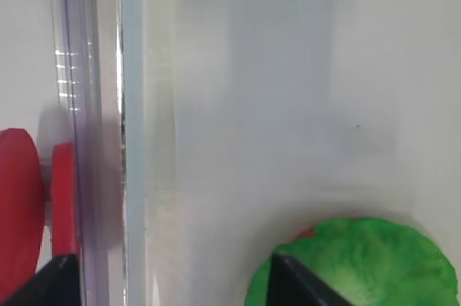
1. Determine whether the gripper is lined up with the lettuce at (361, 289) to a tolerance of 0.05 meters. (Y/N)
N
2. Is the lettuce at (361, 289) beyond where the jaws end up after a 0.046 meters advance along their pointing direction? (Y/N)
Y
